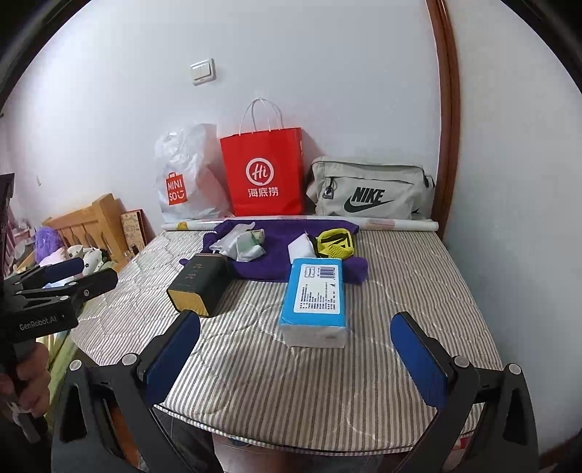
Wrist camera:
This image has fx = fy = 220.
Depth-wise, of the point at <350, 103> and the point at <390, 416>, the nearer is the point at <390, 416>.
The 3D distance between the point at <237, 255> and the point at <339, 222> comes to 27.3cm.
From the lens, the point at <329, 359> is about 29.1cm away.
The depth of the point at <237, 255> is 48.3cm.
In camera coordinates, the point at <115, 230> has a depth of 85.7cm.
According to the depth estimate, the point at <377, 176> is 57.6cm from the camera.
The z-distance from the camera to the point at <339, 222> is 57.6cm.
